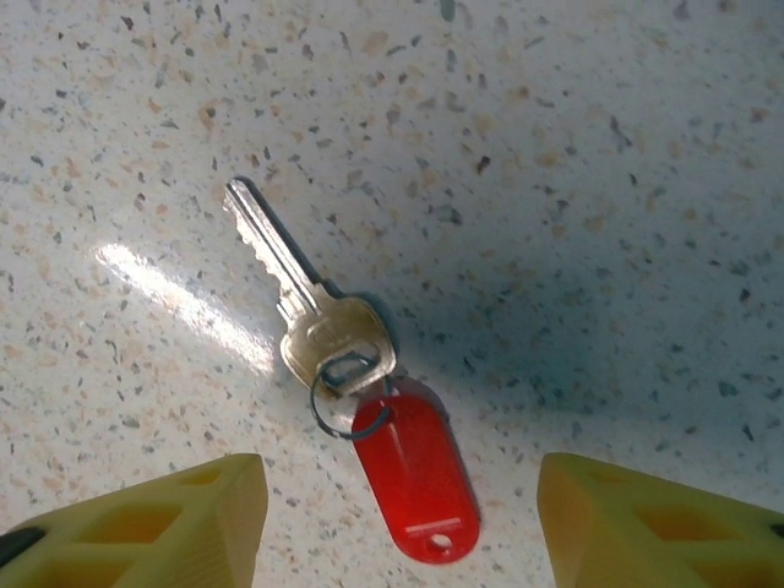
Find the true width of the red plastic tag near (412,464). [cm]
I'd put it at 2.2 centimetres.
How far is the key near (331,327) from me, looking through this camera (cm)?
Around 10.8 centimetres.
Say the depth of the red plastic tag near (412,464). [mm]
It's about 113 millimetres away.
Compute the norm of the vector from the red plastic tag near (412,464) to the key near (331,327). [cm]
~3.8 centimetres
